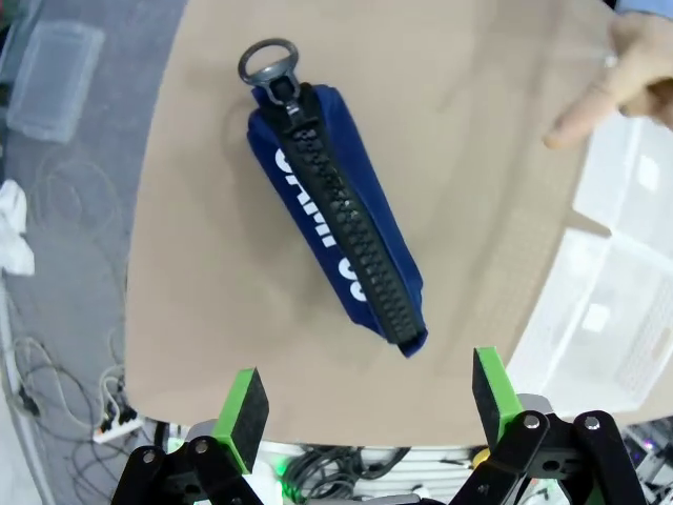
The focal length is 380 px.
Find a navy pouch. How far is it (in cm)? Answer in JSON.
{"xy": [305, 141], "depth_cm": 21.3}
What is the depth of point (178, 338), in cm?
33.5
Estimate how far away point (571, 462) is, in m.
0.073
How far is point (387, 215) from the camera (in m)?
0.318
